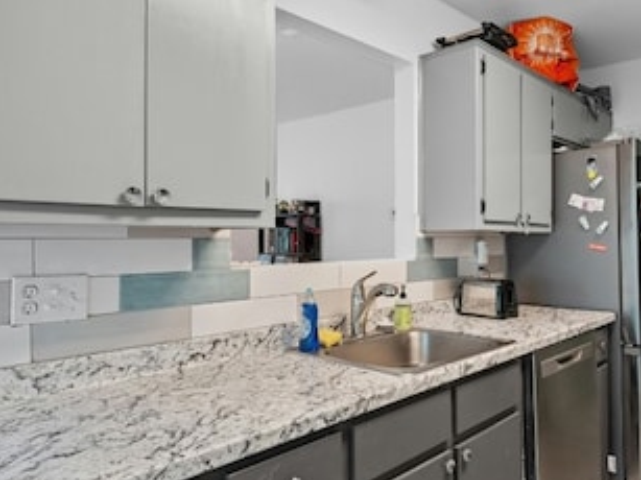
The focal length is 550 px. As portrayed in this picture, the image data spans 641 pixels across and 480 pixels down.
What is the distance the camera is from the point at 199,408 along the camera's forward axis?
1324 millimetres

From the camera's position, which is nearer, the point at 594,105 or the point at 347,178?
the point at 594,105

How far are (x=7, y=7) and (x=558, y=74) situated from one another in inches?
103

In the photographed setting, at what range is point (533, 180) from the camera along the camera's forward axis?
267cm

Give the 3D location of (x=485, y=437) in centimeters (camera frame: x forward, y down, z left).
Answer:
(174, 65, -55)

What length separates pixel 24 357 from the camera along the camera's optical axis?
1.48 metres

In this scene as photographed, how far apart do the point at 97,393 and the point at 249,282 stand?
0.58 metres

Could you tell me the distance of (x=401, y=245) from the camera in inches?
105

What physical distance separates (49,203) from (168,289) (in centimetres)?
52

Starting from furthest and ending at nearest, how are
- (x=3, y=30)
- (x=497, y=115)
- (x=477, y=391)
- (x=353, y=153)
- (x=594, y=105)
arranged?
(x=353, y=153)
(x=594, y=105)
(x=497, y=115)
(x=477, y=391)
(x=3, y=30)

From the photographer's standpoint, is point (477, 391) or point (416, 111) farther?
point (416, 111)

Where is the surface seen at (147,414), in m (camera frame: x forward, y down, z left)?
(1.30, 0.38, 0.36)

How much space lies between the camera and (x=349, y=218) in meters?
6.09

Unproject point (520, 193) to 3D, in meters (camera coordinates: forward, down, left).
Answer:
(2.59, -0.23, -1.00)

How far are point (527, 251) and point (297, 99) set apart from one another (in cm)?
327

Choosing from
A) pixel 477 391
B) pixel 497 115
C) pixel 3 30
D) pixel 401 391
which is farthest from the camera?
pixel 497 115

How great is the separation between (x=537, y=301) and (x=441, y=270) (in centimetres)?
60

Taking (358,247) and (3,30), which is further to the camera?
(358,247)

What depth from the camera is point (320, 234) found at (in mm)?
6353

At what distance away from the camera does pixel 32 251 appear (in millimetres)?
1508

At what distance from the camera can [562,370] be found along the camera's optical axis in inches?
83.0

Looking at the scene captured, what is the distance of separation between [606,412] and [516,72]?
5.78 ft

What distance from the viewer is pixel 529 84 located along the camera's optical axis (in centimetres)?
269
